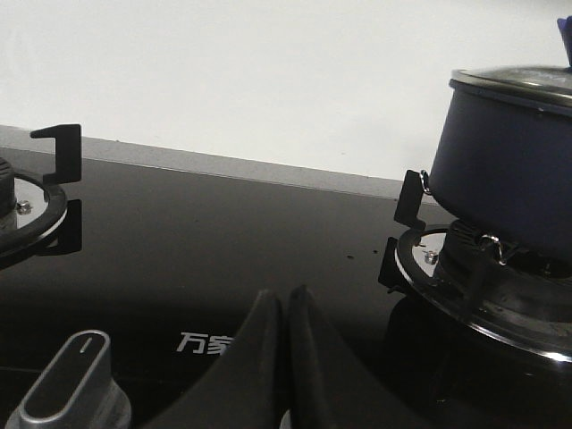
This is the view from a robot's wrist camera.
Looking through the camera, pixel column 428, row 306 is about 305 millimetres away.
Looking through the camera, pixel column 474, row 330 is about 285 millimetres away.
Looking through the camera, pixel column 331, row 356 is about 82 millimetres away.
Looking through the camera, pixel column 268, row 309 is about 100 millimetres away.
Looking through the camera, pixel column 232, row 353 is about 82 millimetres away.
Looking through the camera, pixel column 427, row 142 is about 576 millimetres away.
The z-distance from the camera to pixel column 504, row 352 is 270 millimetres.
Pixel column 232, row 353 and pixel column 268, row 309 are 19 millimetres apart.
